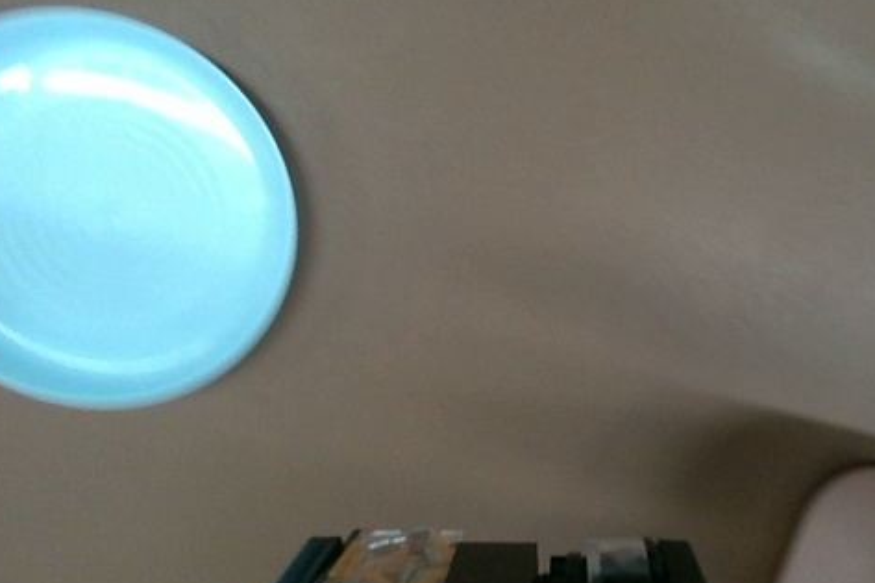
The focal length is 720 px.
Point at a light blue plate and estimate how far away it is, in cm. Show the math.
Pixel: (123, 226)
Endpoints: (120, 17), (120, 406)
Size in the image = 406 - 17 = 389 px
True size ≈ 18.6 cm
Distance = focal length · true size / size in the image = 720 · 18.6 / 389 = 34.4 cm
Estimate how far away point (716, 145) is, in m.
0.41
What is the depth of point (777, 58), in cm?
40.2
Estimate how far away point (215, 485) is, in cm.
38.9
